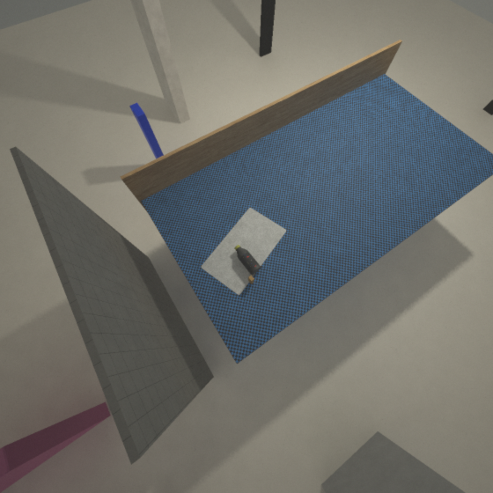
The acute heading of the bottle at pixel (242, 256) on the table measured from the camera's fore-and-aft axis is 37°.
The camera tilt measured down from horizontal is 68°.
